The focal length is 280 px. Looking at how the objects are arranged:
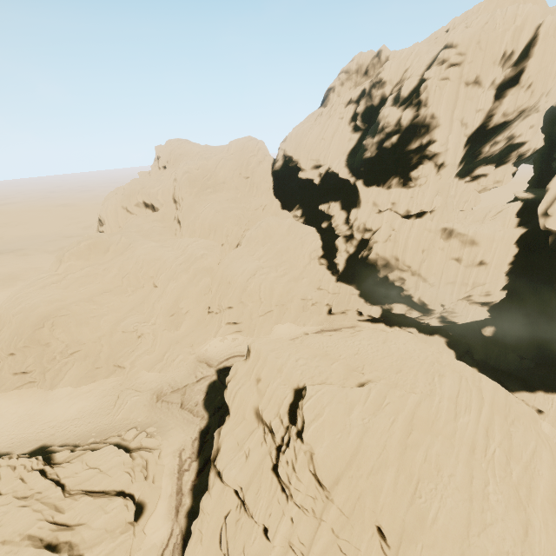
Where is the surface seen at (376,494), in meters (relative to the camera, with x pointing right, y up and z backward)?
(5.67, -12.46, -15.98)

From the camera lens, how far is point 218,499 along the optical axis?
20016 millimetres

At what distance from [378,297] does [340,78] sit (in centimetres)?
4199

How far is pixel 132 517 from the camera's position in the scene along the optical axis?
1645 centimetres

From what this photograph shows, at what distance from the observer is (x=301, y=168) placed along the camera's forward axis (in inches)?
2082

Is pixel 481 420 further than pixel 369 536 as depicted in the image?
Yes

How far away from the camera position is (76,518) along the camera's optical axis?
15.4 meters

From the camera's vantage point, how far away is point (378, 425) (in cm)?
1811

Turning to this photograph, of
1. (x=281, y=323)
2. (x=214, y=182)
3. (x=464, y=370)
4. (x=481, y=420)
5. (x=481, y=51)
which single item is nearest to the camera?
(x=481, y=420)

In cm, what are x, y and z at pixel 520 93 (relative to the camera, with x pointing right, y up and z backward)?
(2784, 2117, -3188)

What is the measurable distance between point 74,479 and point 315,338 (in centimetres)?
2367

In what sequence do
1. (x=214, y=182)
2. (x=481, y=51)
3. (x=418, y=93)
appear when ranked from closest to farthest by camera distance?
(x=481, y=51), (x=418, y=93), (x=214, y=182)

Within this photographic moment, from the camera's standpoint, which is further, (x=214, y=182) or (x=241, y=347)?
(x=214, y=182)

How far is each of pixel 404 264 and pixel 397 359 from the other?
15.0 meters

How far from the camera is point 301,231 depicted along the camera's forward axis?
5097cm

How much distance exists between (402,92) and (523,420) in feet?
127

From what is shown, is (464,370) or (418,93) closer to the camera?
(464,370)

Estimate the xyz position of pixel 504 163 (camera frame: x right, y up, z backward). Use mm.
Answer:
(34954, 17645, -42938)

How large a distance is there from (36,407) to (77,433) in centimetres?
745

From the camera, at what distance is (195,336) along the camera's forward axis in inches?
1633

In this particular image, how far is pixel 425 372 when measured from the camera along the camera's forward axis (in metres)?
25.6

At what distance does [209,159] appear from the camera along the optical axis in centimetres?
5722

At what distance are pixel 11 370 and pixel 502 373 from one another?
63.0 m
